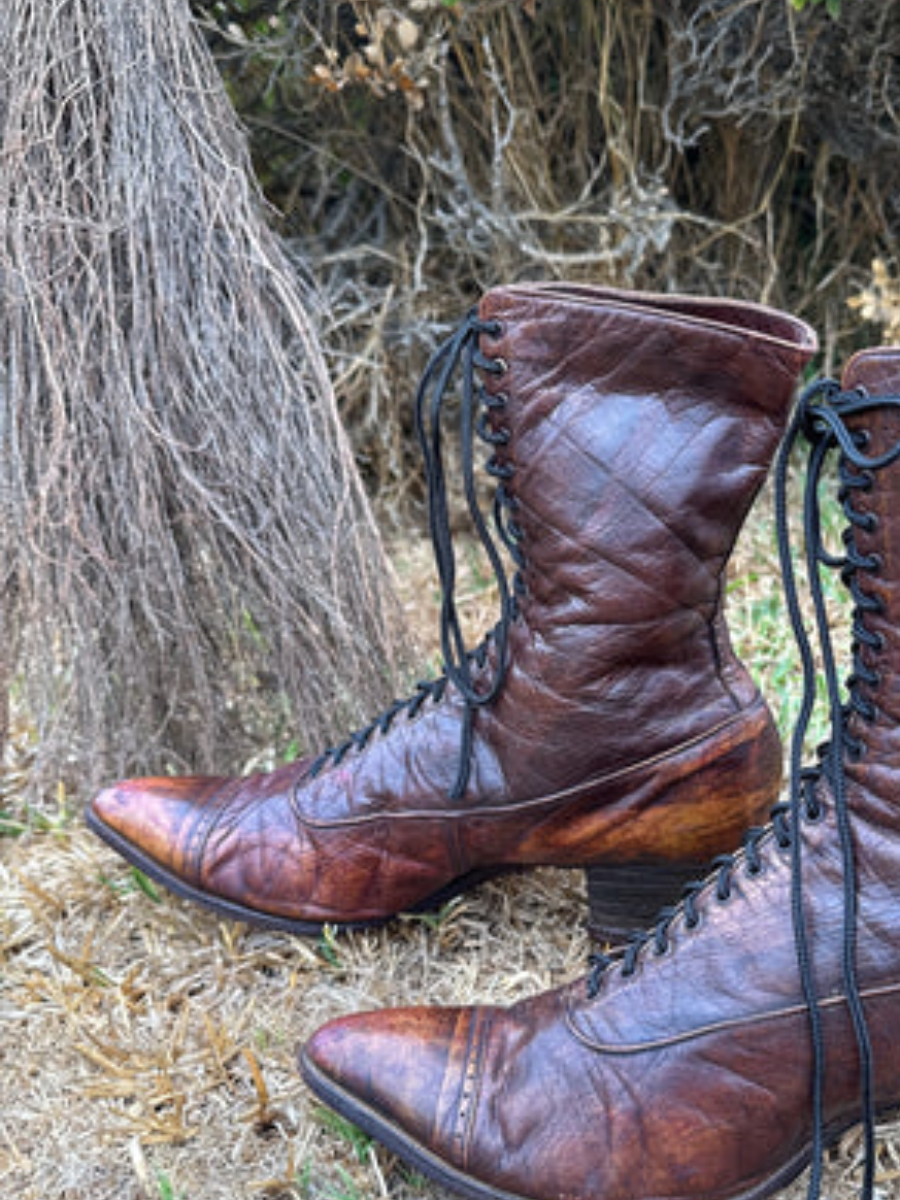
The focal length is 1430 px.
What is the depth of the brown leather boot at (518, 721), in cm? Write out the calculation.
Edges: (97, 794), (779, 794)
Real size ~ 24.0 cm
Apparent size = 779 - 97 = 682 px
Depth = focal length * real size / apparent size = 1430 * 24.0 / 682 = 50.3 cm
